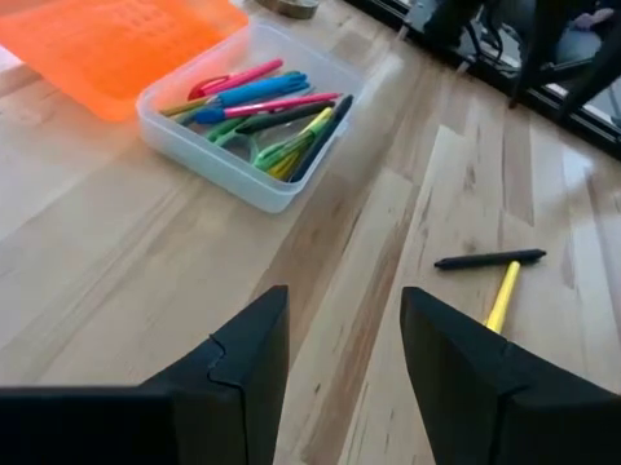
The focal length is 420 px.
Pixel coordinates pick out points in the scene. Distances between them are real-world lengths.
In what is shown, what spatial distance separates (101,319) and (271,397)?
183 millimetres

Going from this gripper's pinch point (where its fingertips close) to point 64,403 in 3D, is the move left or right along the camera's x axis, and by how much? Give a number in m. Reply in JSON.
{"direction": "left", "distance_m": 0.031}

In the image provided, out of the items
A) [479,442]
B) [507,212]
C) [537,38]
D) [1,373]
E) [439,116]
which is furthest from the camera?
[439,116]

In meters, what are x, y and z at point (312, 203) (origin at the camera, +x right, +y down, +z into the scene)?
(0.002, -0.024, 0.343)

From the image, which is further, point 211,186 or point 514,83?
point 514,83

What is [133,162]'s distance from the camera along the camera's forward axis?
0.303 meters

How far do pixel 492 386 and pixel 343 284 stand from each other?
0.241 meters

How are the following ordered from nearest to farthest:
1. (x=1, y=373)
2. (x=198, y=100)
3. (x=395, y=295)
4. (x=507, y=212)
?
1. (x=1, y=373)
2. (x=395, y=295)
3. (x=198, y=100)
4. (x=507, y=212)

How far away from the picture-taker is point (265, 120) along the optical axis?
35.9 centimetres

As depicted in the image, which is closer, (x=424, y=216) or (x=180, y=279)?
(x=180, y=279)

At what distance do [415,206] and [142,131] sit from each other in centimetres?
24.3

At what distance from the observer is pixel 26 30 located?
0.318 m

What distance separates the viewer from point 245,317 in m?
0.086

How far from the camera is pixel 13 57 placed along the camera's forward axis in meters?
0.324

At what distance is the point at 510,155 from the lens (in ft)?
1.744

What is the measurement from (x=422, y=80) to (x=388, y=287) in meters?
0.373

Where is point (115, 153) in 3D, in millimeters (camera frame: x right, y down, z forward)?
(-140, -57, 301)

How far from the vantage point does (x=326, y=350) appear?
264 mm

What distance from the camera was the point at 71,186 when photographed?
272 millimetres

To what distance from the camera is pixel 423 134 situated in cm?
48.3

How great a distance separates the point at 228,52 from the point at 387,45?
0.303 metres

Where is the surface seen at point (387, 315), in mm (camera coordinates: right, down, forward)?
(55, 60, 299)

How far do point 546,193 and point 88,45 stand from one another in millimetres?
507

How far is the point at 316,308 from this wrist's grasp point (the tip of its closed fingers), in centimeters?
17.5

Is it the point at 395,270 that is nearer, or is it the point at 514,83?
the point at 395,270

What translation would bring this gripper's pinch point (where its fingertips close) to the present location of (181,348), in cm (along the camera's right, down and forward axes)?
(-8.3, 4.5, 12.4)

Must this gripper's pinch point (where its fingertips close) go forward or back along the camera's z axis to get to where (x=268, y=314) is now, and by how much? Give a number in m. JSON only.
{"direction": "back", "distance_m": 0.023}
